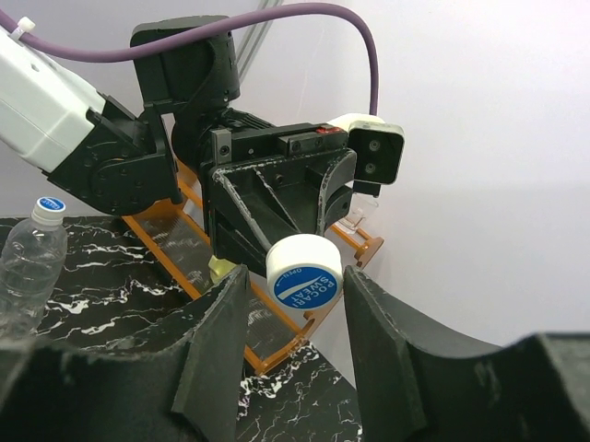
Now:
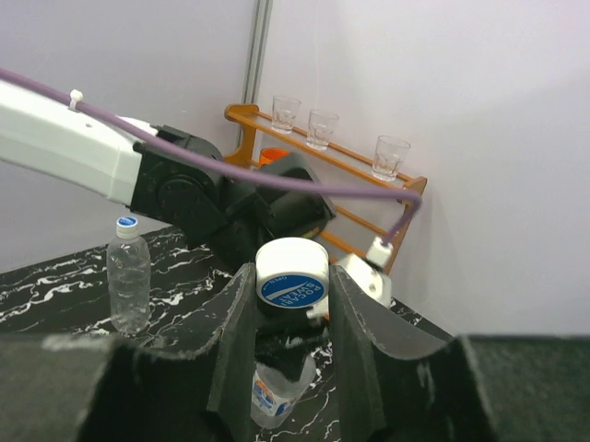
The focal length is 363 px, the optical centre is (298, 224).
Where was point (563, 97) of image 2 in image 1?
[523, 201]
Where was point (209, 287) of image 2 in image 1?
[123, 300]
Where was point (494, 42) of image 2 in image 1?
[476, 134]
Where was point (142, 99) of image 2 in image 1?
[103, 68]
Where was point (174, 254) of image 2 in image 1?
[88, 251]
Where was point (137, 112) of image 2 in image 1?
[93, 80]
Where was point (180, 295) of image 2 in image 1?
[85, 302]
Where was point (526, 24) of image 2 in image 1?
[506, 127]
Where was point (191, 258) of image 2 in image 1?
[108, 260]
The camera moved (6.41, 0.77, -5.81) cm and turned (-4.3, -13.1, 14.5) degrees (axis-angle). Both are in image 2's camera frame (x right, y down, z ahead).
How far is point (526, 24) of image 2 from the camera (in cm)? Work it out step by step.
In image 1: (506, 127)
Lens distortion: small
Corrected for the turn = (506, 127) rotated by (4.3, 13.1, -14.5) degrees = (600, 5)
Disparity in x = 600 - 526 = 74 px
Pixels from centre = 600 - 298 = 302 px
Depth = (focal length * move right - pixels from centre * move ahead) / disparity = (363 * 6.41 - 302 * (-5.81)) / 74 = (2326.83 - (-1754.62)) / 74 = 4081.45 / 74 = 55.2 cm
